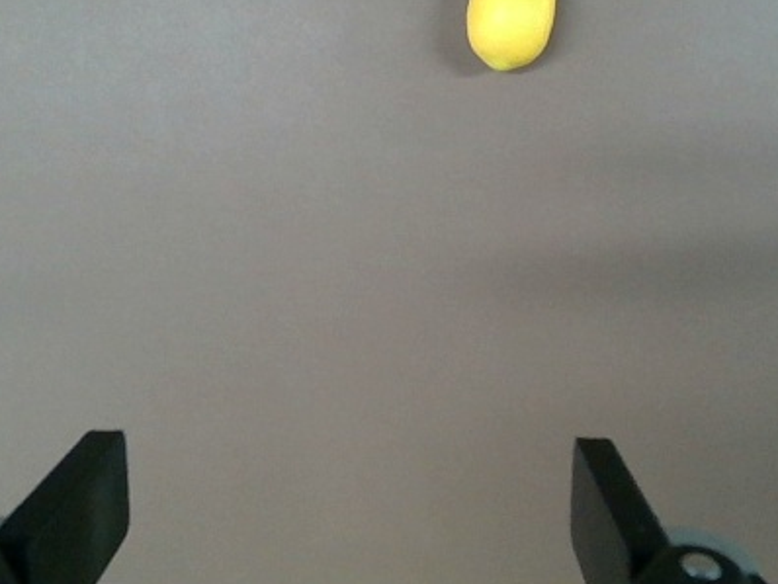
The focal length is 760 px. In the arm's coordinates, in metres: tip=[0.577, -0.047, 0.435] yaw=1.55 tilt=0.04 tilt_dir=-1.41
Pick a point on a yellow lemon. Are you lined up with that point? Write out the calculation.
Yellow lemon: pixel (513, 2)
Where the gripper would land: (408, 214)
Offset right in the picture ≈ 0.077 m
Offset up in the picture ≈ 0.153 m
Picture right, in the arm's axes = (cos(yaw), sin(yaw)) = (cos(1.55), sin(1.55)) = (0.021, 1.000)
Picture up, in the arm's axes = (-sin(yaw), cos(yaw)) = (-1.000, 0.021)
Move = offset right * picture right + offset up * picture up = 0.077 * (0.021, 1.000) + 0.153 * (-1.000, 0.021) = (-0.151, 0.080) m
New position = tip + move = (0.577, -0.047) + (-0.151, 0.080) = (0.426, 0.033) m
Length of the move = sqrt((-0.151)^2 + 0.080^2) = 0.171 m
Lined up (within 0.02 m)? 0.171 >= 0.02, so no
